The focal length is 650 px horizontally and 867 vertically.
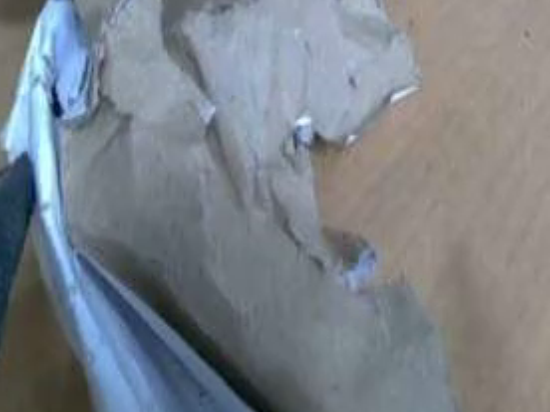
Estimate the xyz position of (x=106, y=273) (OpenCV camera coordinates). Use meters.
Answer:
(-0.029, 0.009, 0.110)

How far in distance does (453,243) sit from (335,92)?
4.7 centimetres

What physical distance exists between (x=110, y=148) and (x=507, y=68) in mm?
153

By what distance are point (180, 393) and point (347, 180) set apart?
0.095m

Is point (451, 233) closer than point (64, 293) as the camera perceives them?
No

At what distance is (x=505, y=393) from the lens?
0.171 meters

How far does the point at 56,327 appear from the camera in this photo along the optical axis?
0.532ft

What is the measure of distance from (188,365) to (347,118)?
9.5 cm

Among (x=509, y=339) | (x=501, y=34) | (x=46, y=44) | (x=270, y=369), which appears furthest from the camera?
(x=501, y=34)

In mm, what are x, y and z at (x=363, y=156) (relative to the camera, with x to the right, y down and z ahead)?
(26, -11, 197)

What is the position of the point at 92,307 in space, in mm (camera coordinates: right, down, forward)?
(-32, 13, 110)

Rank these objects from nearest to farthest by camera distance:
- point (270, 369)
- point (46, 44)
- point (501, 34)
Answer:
point (270, 369)
point (46, 44)
point (501, 34)

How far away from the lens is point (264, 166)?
0.423ft

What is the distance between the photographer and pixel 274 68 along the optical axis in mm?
143

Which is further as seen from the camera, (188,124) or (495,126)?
(495,126)

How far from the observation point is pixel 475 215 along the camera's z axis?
0.635ft

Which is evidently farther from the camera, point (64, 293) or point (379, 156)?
point (379, 156)

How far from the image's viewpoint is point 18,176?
113 mm

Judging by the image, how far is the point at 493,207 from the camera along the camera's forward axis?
195mm

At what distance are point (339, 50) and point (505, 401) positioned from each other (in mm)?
83

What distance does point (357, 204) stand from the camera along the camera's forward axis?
0.189 m

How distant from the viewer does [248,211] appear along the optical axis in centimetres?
11.8

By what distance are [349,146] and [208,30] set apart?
7.8 cm
